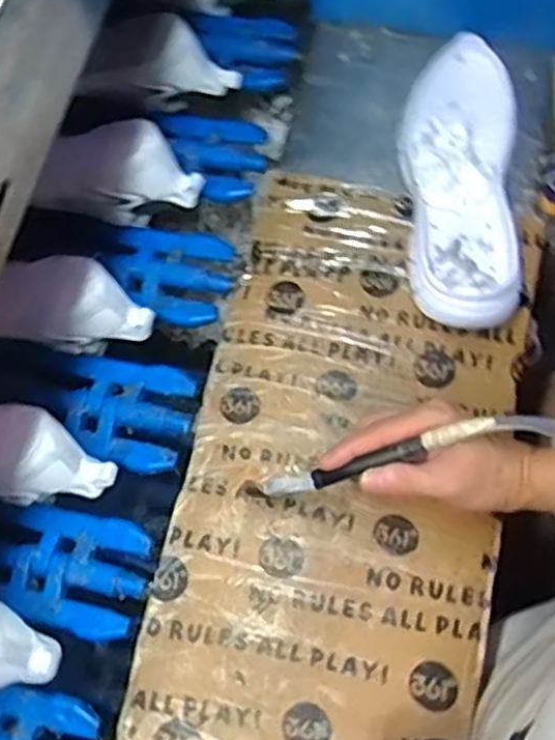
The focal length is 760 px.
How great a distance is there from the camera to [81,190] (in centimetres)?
68.2

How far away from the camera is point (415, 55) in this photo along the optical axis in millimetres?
770

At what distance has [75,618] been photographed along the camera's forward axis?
612 millimetres

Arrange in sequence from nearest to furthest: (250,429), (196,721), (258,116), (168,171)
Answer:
(196,721) → (250,429) → (168,171) → (258,116)

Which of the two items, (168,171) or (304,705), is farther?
(168,171)

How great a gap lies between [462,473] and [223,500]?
7.47 inches

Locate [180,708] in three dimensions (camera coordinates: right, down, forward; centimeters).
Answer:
(-7.1, 24.5, 55.0)

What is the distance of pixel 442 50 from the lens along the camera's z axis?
0.74 m

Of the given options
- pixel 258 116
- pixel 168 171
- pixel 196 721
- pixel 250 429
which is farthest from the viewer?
pixel 258 116

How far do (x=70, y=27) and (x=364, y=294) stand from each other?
374 mm

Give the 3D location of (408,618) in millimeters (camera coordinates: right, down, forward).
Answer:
(96, 183, 568)

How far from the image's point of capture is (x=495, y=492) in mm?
534

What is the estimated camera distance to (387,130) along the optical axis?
733 millimetres

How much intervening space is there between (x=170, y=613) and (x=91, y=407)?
0.670 ft

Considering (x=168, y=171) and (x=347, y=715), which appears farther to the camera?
(x=168, y=171)

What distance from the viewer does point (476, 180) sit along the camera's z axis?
67.3 cm

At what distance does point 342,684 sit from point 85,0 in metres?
0.47

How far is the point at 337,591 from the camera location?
1.882ft

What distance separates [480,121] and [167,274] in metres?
0.33

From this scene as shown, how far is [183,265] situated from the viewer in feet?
2.37

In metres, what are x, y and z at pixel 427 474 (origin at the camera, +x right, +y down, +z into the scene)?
(0.102, 0.071, 0.526)

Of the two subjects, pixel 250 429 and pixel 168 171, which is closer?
pixel 250 429

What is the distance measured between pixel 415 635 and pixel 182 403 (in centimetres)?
27.5
